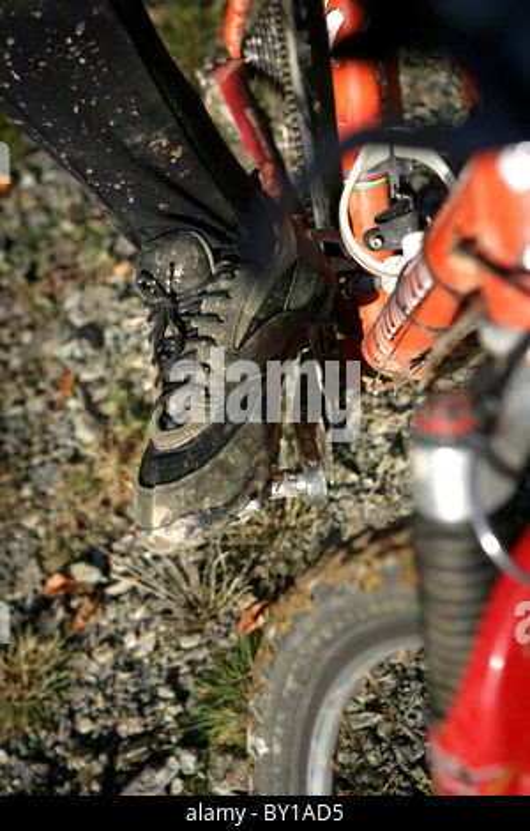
Find the depth of the hiking boot at (184,350). In cm, please. Return JSON. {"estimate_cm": 87.6}
Find the depth of the point at (163,693). In cm, please. Return JSON. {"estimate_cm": 98.1}
Find the depth of the bicycle wheel at (341,679). In cm, please. Return JSON. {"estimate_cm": 74.2}
Find the depth of the point at (29,678). In cm, please. Return JSON. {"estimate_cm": 101.5}
